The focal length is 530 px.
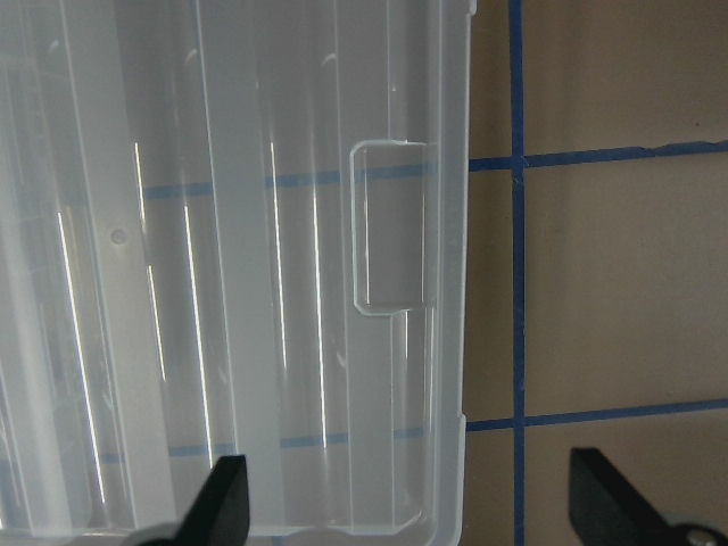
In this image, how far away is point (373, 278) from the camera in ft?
1.50

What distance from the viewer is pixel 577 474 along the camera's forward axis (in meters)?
0.14

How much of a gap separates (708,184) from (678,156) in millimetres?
38

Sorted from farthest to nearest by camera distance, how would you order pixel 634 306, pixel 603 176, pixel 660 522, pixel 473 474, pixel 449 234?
1. pixel 473 474
2. pixel 634 306
3. pixel 603 176
4. pixel 449 234
5. pixel 660 522

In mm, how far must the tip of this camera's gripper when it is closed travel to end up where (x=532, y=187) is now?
334

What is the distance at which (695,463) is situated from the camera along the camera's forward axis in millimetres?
510

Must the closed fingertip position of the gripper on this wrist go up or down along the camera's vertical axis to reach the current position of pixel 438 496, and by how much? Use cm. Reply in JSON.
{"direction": "down", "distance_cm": 7.4}

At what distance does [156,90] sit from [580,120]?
13.48 inches

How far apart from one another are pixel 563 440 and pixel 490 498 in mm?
91

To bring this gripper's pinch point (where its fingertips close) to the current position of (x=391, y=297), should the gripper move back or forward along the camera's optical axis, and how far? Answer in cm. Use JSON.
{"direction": "forward", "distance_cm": 30.0}

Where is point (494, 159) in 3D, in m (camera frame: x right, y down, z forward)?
(0.102, -0.091, 0.435)

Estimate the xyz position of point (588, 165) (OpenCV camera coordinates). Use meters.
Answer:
(0.181, -0.087, 0.438)

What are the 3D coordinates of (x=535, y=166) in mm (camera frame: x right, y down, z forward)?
(136, -85, 437)

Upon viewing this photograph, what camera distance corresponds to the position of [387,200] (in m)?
0.44

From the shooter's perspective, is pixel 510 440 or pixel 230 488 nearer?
pixel 230 488

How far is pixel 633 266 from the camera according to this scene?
46.0cm

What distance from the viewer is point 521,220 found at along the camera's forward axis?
447 millimetres

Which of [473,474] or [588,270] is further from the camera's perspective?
[473,474]

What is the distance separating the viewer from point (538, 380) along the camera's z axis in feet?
1.59

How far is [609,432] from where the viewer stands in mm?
499

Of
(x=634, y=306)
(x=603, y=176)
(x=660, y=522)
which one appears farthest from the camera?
(x=634, y=306)

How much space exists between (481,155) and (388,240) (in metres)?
0.10

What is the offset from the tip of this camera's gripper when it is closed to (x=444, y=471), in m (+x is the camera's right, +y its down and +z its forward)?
(0.031, 0.054, 0.138)

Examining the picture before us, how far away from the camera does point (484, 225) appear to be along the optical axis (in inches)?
17.63

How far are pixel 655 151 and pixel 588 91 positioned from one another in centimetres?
7.8

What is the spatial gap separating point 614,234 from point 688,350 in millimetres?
136

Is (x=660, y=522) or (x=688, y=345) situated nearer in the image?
(x=660, y=522)
